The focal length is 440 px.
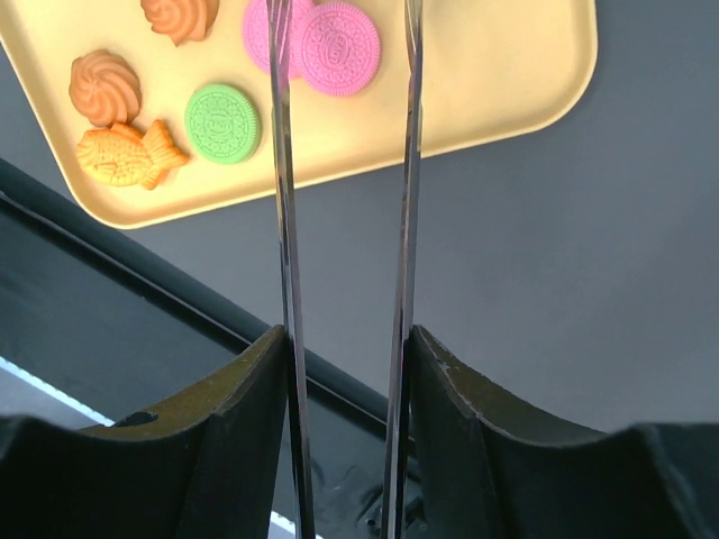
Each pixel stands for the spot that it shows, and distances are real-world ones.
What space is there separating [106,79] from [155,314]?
0.156 metres

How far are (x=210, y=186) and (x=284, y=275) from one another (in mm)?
72

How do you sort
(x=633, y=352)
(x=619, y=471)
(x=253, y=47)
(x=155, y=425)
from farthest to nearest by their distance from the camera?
(x=633, y=352) → (x=253, y=47) → (x=155, y=425) → (x=619, y=471)

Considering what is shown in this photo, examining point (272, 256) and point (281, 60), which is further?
point (272, 256)

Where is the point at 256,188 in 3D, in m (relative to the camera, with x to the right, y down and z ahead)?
(-0.062, -0.051, 0.265)

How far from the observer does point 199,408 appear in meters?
0.078

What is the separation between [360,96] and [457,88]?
2.05 inches

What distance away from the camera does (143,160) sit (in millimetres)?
255

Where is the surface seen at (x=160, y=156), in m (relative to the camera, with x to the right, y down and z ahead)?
(-0.117, -0.068, 0.256)

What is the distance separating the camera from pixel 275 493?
0.350 m

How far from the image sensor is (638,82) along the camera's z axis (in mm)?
219

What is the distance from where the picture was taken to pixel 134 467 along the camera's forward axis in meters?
0.047

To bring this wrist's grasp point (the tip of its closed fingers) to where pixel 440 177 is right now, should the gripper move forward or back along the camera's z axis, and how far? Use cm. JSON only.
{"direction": "forward", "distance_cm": 10.1}

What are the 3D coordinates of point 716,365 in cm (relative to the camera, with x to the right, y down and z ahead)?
(21.9, 5.7, 26.7)

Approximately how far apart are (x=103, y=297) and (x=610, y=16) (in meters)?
0.352

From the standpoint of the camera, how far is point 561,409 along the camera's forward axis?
294mm

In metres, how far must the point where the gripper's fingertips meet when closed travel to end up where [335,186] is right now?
0.134

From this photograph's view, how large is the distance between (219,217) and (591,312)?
0.238 meters

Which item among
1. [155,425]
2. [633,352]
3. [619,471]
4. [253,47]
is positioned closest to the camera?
[619,471]

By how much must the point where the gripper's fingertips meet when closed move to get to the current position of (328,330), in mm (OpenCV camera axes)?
(-17, 19, 150)

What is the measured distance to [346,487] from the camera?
33.9cm

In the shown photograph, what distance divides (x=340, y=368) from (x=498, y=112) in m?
0.191

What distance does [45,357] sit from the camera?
0.337 metres

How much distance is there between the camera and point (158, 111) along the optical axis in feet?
0.845

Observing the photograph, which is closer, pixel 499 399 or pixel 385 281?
pixel 499 399

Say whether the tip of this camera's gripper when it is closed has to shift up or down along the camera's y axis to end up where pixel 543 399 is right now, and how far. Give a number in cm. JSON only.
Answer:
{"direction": "down", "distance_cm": 6.4}

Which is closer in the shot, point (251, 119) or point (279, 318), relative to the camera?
point (251, 119)
